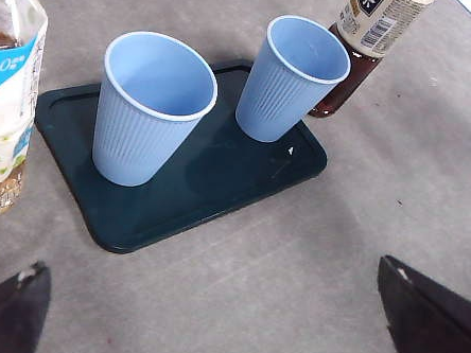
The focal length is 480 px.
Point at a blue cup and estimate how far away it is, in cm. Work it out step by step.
Position in the image: (286, 92)
Endpoints: (272, 141), (318, 25)
Size in pixels = √((318 - 272)² + (141 - 25)²) = 125 px
Physical size ≈ 12.2 cm
Depth = focal length · physical size / size in pixels = 480 · 12.2 / 125 = 46.8 cm
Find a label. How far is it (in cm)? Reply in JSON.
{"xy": [383, 7], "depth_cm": 43.2}
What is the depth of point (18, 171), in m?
0.33
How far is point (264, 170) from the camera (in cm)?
48.1
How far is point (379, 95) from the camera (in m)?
0.64
